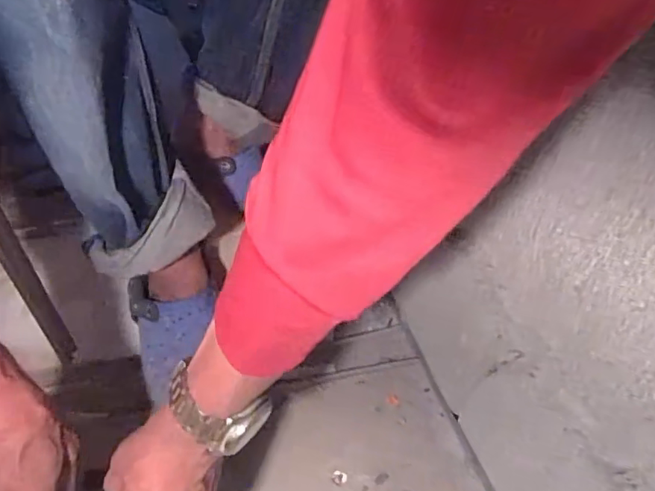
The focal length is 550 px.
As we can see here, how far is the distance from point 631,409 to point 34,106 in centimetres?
47.7

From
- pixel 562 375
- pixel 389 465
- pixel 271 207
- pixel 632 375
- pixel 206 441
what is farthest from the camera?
pixel 389 465

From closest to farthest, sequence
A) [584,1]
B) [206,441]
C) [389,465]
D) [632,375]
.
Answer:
[584,1] < [206,441] < [632,375] < [389,465]

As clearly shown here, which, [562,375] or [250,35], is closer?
[562,375]

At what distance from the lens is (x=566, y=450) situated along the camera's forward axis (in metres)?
0.493

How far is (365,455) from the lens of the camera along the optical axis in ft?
2.144

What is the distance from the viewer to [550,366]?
486 millimetres

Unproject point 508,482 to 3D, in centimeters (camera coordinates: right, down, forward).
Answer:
(18.7, 25.4, 58.6)

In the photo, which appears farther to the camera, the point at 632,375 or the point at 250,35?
the point at 250,35

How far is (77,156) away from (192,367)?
21.1 cm

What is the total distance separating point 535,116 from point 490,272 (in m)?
0.360

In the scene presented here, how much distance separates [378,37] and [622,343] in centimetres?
30.3

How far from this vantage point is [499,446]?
1.939ft

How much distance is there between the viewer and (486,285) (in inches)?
21.90

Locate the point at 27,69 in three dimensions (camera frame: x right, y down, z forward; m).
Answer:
(-0.208, -0.119, 0.373)

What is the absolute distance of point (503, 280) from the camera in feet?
1.733

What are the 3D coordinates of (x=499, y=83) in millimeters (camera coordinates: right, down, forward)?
(52, -50, 197)

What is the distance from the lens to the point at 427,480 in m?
0.635

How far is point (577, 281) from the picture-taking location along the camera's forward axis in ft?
1.431

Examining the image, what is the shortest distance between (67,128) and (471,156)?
0.313 meters

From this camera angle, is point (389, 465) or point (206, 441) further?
point (389, 465)

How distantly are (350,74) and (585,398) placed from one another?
0.357m

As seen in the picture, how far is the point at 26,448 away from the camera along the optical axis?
0.320m
